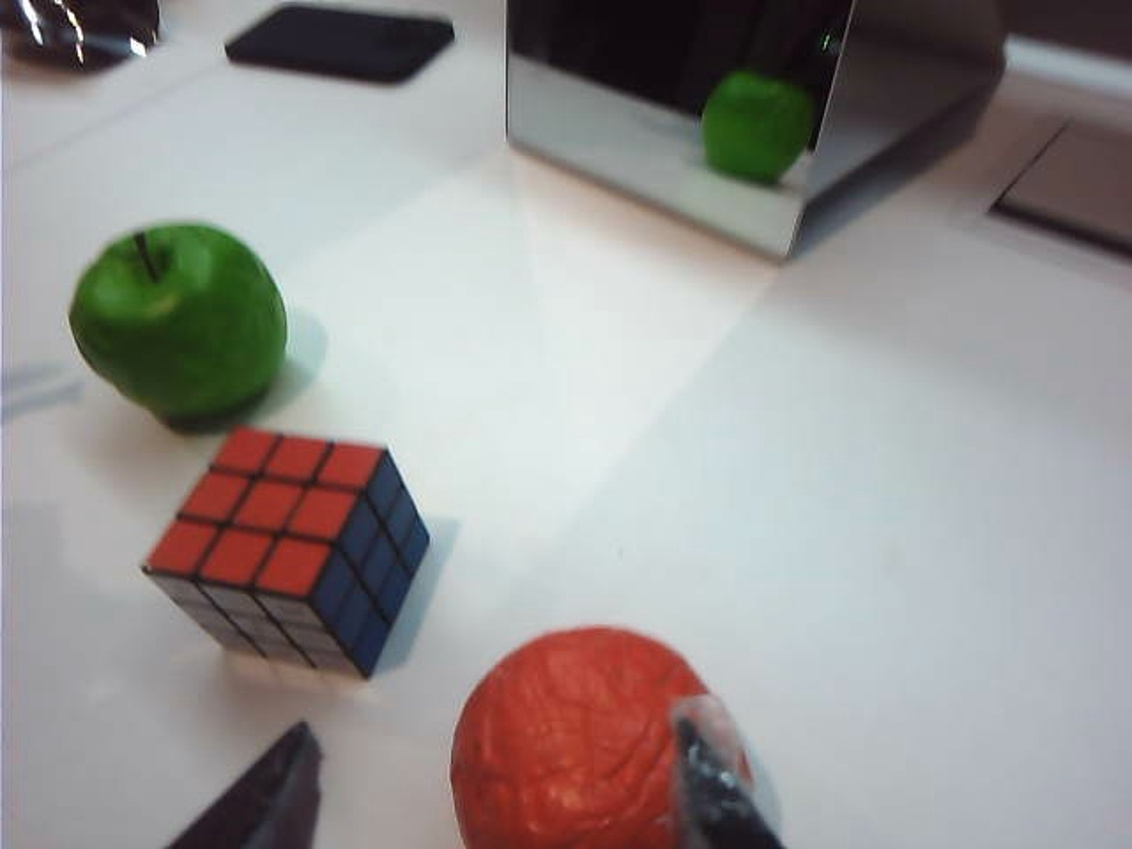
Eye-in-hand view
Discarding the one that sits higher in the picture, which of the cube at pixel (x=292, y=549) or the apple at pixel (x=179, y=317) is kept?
the cube
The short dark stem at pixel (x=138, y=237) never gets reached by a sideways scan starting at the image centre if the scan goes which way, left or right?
right
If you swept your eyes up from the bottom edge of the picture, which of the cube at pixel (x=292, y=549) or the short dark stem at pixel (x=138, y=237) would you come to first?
the cube
